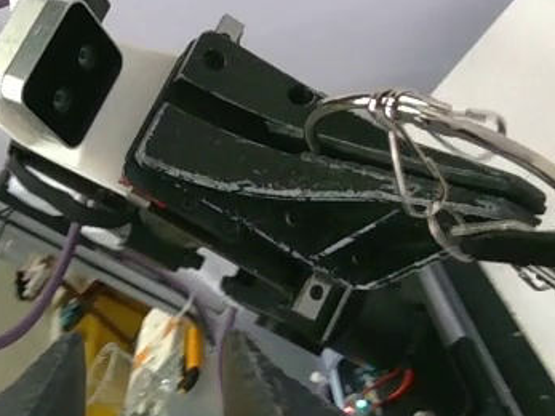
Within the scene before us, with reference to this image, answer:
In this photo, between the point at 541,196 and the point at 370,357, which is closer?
the point at 541,196

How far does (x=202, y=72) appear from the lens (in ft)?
0.79

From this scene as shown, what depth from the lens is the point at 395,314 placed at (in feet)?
1.76

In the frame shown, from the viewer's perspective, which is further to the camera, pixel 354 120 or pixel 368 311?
pixel 368 311

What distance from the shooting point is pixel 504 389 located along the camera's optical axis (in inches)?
17.62

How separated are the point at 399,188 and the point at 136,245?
8.36 inches

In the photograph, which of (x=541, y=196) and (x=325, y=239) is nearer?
(x=541, y=196)

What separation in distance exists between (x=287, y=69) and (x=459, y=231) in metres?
0.56

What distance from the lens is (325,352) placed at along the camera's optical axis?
613mm

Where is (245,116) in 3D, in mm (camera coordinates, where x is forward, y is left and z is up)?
(241, 12, 31)

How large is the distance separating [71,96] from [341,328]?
32.5 centimetres

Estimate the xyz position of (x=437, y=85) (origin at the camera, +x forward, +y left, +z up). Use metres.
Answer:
(0.772, -0.163, 0.127)

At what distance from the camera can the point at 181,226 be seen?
262 millimetres

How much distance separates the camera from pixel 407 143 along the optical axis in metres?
0.22

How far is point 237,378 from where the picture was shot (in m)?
0.12

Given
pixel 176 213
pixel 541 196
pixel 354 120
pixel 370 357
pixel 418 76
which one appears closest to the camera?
pixel 541 196

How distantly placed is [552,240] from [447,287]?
0.35 meters

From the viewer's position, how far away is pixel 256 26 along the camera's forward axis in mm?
718

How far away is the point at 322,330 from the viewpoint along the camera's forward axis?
504 mm

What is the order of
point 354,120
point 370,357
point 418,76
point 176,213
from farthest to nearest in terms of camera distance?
point 418,76, point 370,357, point 176,213, point 354,120

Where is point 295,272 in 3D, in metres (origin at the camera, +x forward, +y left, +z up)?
(0.277, -0.006, -0.026)

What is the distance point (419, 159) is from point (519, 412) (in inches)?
10.62
